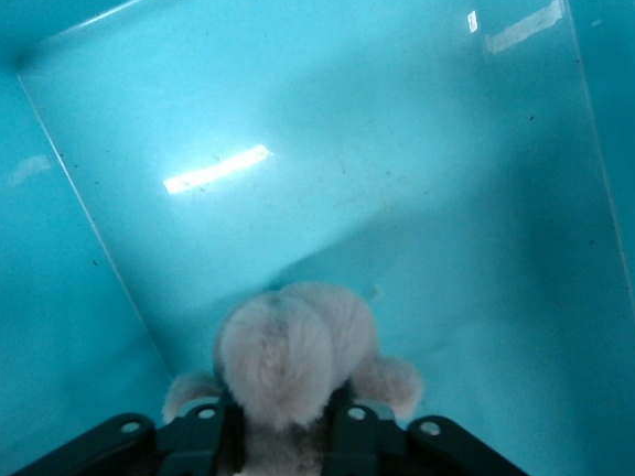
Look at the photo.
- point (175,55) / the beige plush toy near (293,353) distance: 13.0 cm
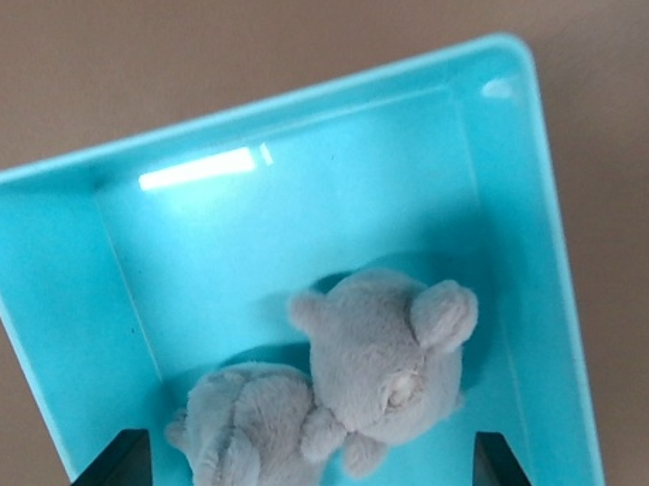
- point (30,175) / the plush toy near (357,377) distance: 17.3 cm
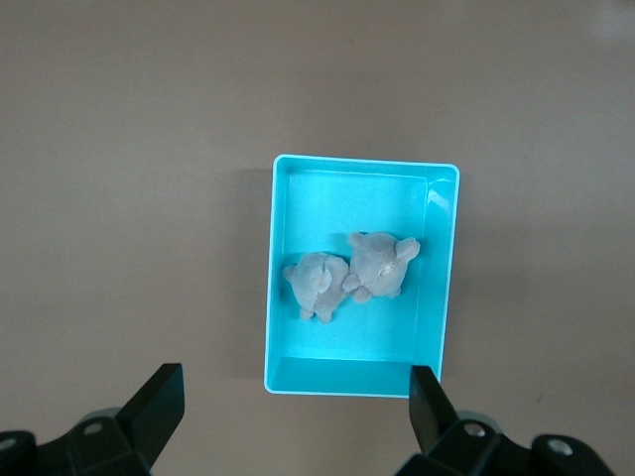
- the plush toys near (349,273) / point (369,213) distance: 10.7 cm
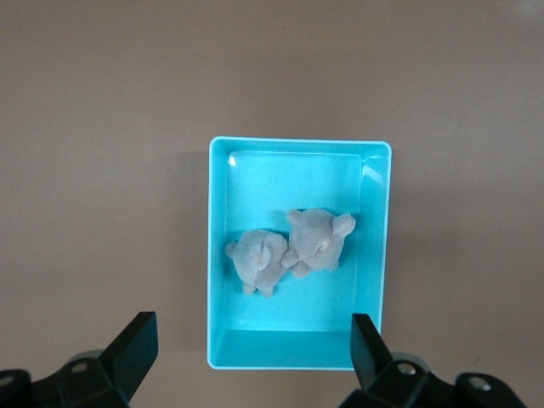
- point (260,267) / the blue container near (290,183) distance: 15.6 cm
